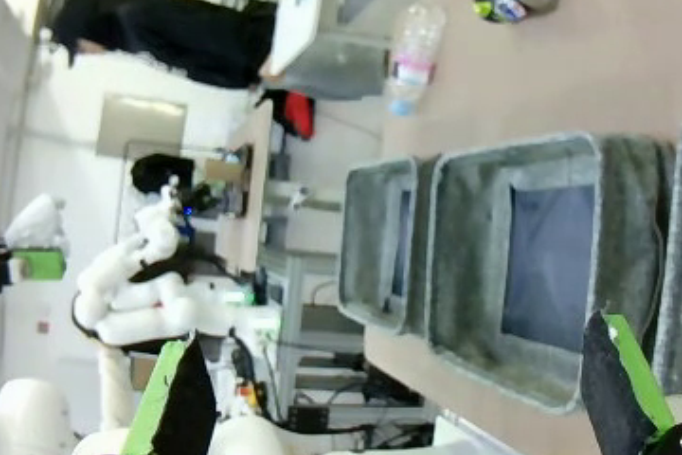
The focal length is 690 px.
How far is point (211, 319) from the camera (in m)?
2.359
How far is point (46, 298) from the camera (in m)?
5.384
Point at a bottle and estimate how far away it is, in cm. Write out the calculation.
Location: (421, 31)
Endpoints: (390, 54), (434, 65)
Apparent size = sqrt((434 - 390)^2 + (65 - 54)^2) = 45 px
Actual size ≈ 6.7 cm
Depth = focal length * actual size / apparent size = 690 * 6.7 / 45 = 102.7 cm
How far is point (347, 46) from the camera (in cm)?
216.1
